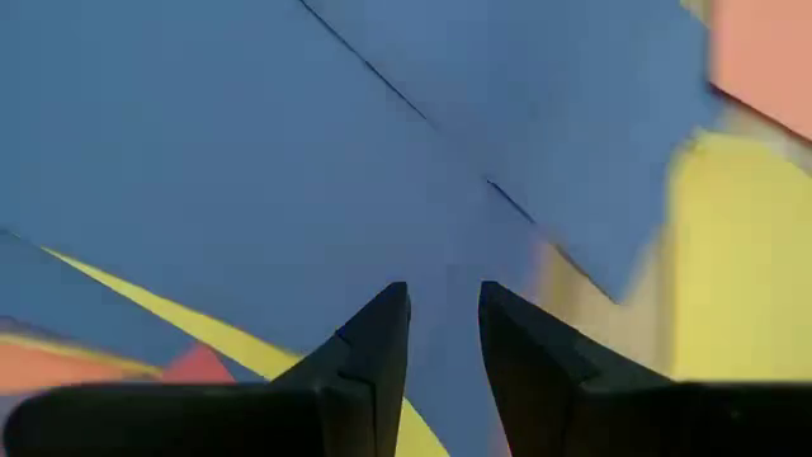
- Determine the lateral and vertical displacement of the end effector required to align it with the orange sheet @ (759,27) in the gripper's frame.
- Right: 26.0 cm, up: 9.7 cm.
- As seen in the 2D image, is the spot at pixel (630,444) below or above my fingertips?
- Below.
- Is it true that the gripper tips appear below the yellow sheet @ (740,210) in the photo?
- Yes.
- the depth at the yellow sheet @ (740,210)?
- 26.2 cm.
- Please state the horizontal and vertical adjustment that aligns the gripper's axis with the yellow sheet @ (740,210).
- Right: 20.3 cm, down: 2.1 cm.
